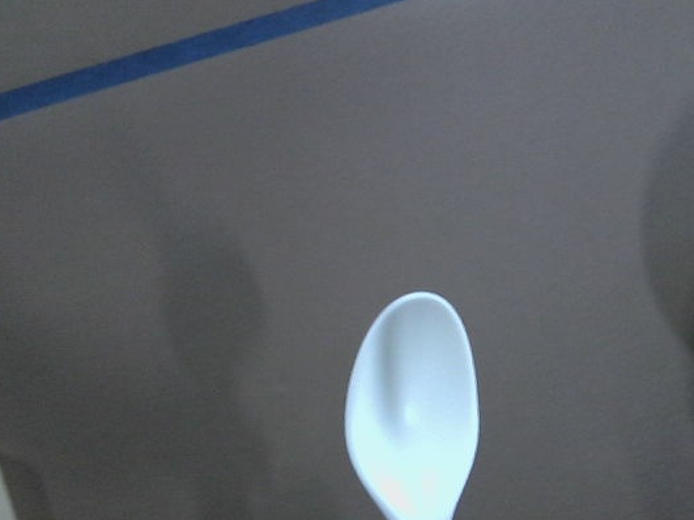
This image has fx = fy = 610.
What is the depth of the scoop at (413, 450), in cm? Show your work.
Real size ≈ 3.1 cm
Edges: (348, 450), (475, 450)
Size in the image = 475 − 348 = 127 px
Depth = focal length × real size / size in the image = 610 × 3.1 / 127 = 14.9 cm
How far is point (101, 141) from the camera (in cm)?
24.8
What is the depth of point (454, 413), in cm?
14.7
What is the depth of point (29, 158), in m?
0.245
